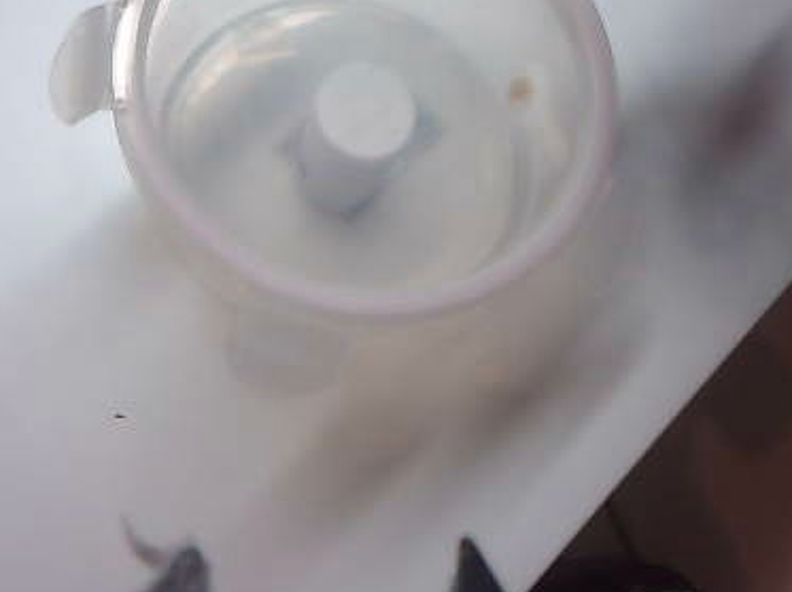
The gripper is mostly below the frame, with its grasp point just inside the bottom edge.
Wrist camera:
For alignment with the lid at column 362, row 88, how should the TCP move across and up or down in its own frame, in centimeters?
It's 1.3 centimeters left and 4.0 centimeters down.
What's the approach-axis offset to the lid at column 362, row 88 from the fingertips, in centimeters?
Roughly 22.3 centimeters ahead of the tips.
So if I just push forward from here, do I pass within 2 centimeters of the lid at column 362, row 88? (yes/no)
No.
